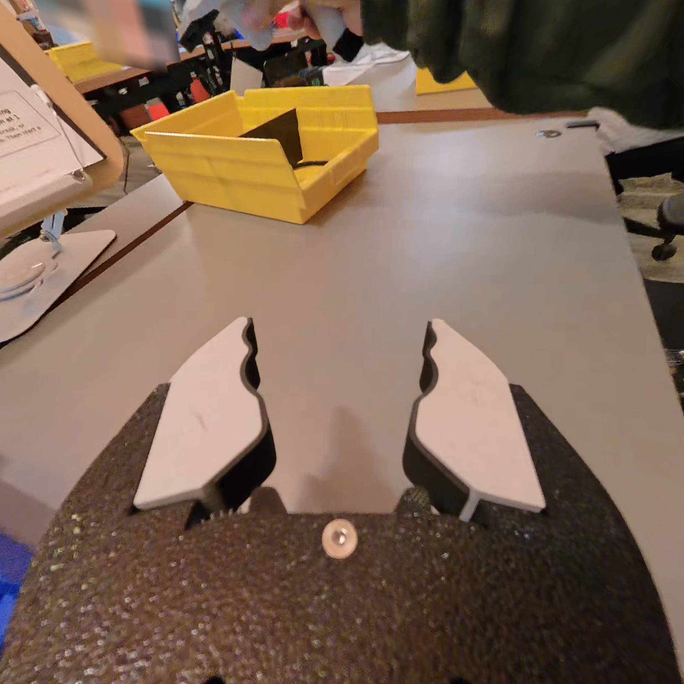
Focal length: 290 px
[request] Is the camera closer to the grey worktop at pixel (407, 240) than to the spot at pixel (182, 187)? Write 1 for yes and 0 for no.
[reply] 1
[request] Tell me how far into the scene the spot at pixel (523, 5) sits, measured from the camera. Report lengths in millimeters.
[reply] 207 millimeters
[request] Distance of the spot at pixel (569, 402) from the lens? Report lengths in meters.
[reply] 0.193 meters
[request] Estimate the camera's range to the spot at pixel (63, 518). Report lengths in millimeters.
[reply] 55 millimeters
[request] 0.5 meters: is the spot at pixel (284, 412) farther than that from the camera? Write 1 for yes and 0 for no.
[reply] 0
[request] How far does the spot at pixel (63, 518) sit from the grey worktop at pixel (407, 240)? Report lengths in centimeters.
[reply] 34.2 centimeters
